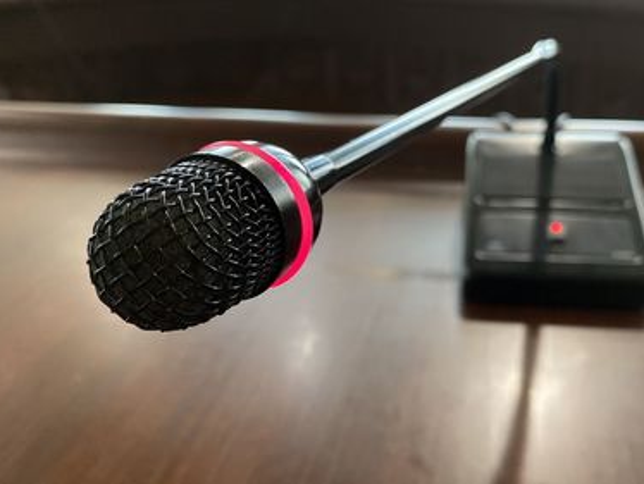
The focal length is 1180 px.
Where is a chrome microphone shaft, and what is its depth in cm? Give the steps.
Location: (419, 119)
Opposite edges: (315, 178), (557, 43)
Span in pixels = sqrt((557 - 315)**2 + (178 - 43)**2) = 277 px
Physical span ~ 11.6 cm
Distance from the camera = focal length * physical span / span in pixels = 1180 * 11.6 / 277 = 49.4 cm
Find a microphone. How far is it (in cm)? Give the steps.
Location: (241, 216)
Opposite edges: (97, 291), (558, 47)
Span in pixels = sqrt((558 - 97)**2 + (291 - 47)**2) = 522 px
Physical span ~ 18.4 cm
Distance from the camera = focal length * physical span / span in pixels = 1180 * 18.4 / 522 = 41.6 cm
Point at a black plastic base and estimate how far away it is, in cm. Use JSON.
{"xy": [560, 291], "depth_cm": 63.2}
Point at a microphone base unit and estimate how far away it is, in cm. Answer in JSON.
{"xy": [555, 221], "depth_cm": 66.8}
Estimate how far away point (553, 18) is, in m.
0.80
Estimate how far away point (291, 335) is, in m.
0.62
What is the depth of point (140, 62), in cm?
84.0
